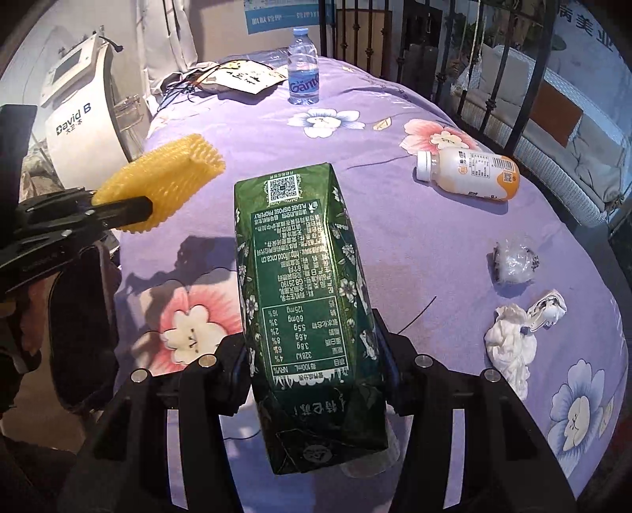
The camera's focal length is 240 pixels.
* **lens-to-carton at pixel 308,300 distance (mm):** 74
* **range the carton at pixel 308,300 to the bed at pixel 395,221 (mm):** 198
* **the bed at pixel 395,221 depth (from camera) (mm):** 246
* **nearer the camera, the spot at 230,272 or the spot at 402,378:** spot at 402,378
